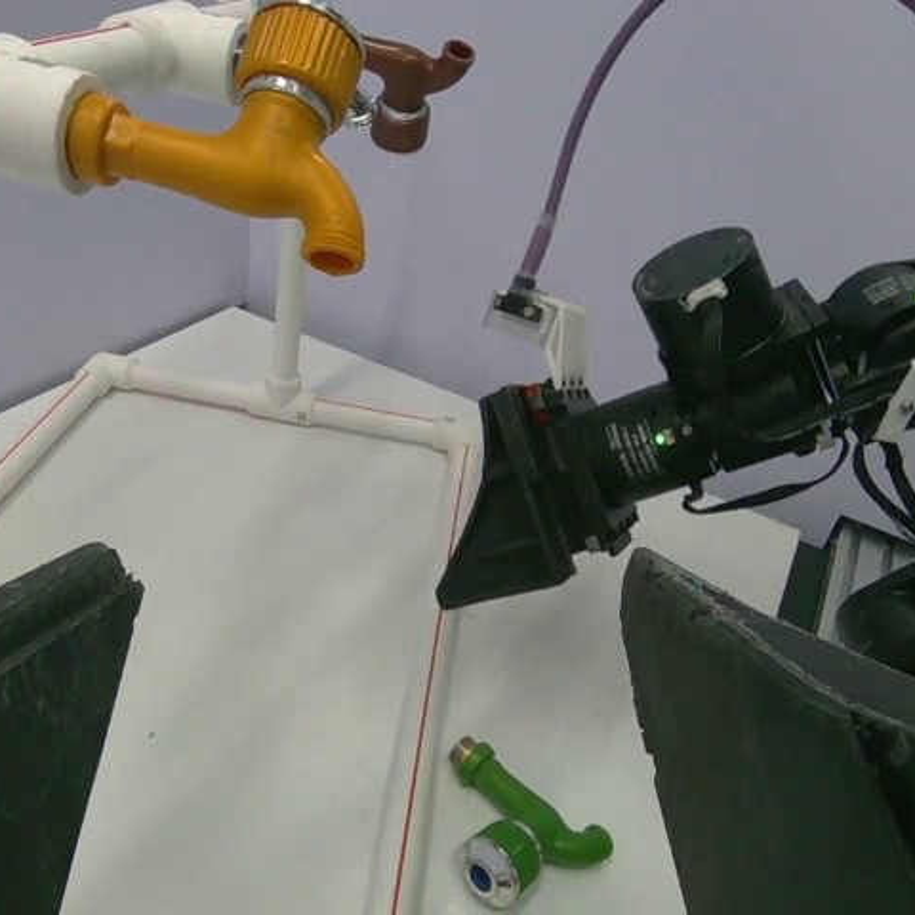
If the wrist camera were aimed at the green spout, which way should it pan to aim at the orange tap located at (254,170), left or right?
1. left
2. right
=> 1
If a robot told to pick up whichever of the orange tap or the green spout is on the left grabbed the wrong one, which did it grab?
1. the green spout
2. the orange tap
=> 1
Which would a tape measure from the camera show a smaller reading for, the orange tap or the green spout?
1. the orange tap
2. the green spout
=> 1
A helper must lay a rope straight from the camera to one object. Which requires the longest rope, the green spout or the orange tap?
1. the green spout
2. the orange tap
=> 1
